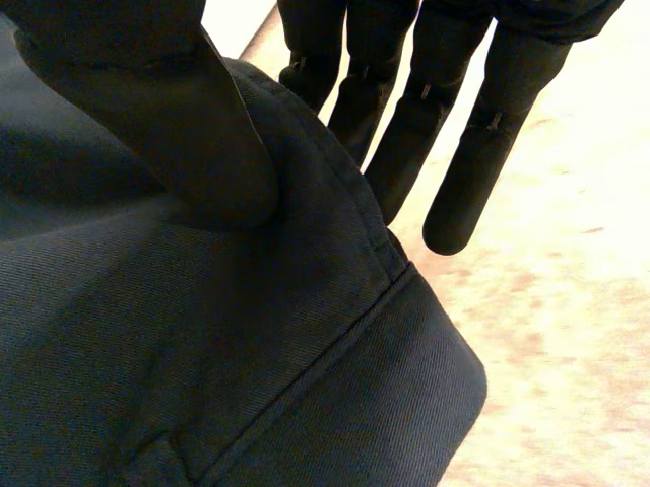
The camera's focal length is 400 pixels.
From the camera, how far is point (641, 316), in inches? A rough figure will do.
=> 19 inches
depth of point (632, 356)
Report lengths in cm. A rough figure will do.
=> 49 centimetres
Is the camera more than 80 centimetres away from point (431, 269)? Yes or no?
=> no
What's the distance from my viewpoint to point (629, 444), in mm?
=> 475 millimetres
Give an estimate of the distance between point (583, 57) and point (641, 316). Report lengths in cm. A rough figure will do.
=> 38 centimetres
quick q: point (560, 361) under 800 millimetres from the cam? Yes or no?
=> yes
